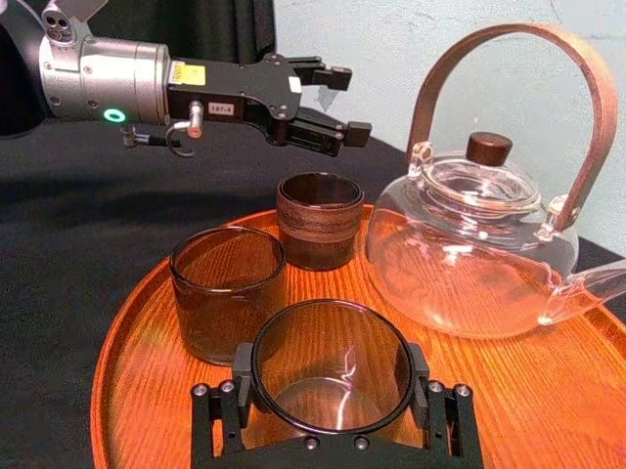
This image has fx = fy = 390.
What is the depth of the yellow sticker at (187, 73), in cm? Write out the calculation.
True size ≈ 2.5 cm
Edges: (171, 72), (206, 75)
Apparent size = √((206 − 171)² + (75 − 72)²) = 35 px
Depth = focal length × true size / apparent size = 390 × 2.5 / 35 = 27.9 cm
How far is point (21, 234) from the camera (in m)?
0.35
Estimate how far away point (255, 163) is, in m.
0.53
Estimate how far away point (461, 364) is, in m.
0.24
